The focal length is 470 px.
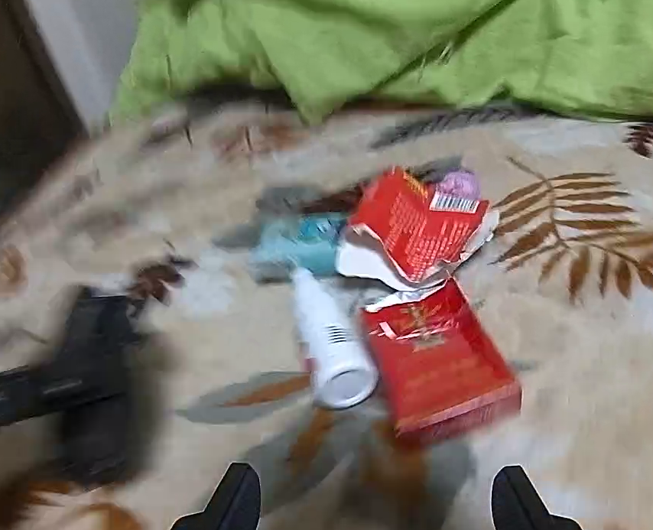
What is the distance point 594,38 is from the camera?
0.37 metres

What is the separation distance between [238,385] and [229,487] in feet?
0.49

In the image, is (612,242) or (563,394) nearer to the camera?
(563,394)

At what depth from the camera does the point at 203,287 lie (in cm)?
32.0

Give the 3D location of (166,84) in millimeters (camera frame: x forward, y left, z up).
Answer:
(621, 233, 268)

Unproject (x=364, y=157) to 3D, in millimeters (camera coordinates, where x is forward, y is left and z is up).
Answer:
(406, -32, 95)

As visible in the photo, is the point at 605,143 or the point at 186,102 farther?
the point at 186,102

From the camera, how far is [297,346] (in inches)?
10.12

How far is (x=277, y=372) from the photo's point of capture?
0.25m

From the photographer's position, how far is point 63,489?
0.21 meters

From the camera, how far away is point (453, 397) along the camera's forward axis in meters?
0.18

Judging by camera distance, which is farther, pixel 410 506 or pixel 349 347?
pixel 349 347

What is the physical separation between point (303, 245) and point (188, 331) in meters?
0.09

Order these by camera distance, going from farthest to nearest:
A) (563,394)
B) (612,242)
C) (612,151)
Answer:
(612,151) > (612,242) > (563,394)

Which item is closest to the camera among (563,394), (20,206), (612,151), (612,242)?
(563,394)

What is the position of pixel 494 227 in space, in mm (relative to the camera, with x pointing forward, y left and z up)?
(280, -104, 26)

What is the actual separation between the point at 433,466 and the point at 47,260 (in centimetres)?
44.3

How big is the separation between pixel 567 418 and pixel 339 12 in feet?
1.40

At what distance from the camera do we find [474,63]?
445mm

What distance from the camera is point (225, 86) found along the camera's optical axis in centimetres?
64.5

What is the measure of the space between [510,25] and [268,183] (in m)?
0.30

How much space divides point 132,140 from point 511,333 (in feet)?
1.98

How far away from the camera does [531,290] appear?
240mm
